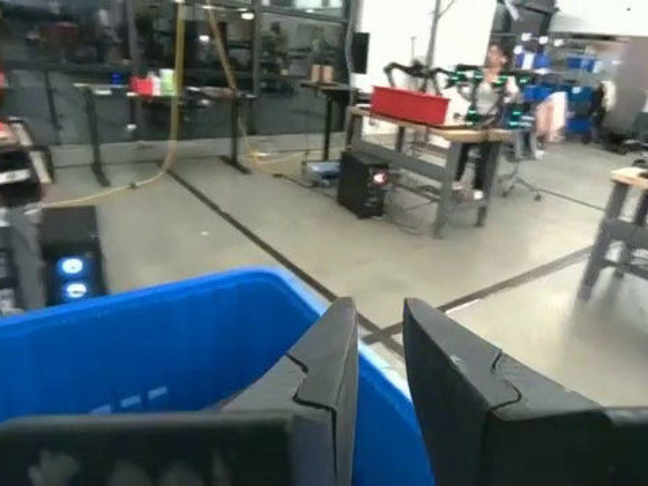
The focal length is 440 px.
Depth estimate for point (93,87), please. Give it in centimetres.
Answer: 394.9 cm
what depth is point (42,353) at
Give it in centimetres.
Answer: 47.3 cm
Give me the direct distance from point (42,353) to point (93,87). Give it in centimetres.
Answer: 415.7 cm
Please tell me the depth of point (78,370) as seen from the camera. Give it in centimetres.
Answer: 49.8 cm
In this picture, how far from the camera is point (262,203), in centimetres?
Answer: 412.0 cm
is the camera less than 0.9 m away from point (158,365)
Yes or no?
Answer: yes
